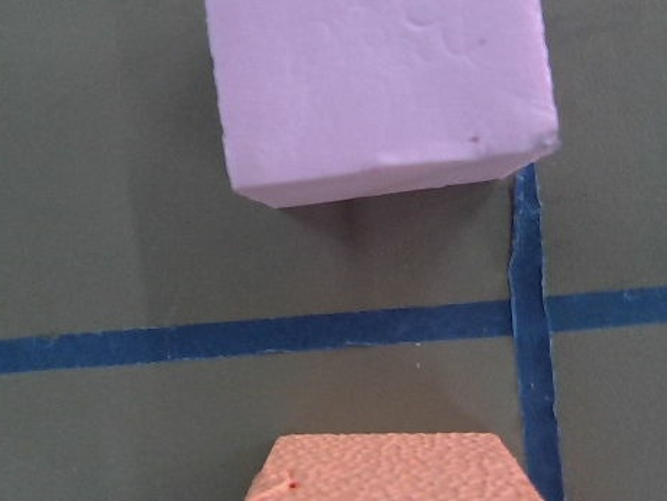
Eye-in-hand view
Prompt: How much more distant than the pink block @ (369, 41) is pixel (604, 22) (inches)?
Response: 2.0

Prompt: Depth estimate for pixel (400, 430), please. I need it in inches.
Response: 6.7

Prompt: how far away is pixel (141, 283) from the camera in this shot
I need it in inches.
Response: 7.1

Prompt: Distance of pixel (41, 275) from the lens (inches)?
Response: 7.2

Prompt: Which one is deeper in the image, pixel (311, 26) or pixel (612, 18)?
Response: pixel (612, 18)

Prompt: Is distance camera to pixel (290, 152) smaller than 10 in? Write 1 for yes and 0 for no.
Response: 1

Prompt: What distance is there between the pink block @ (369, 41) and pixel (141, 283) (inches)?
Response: 3.7

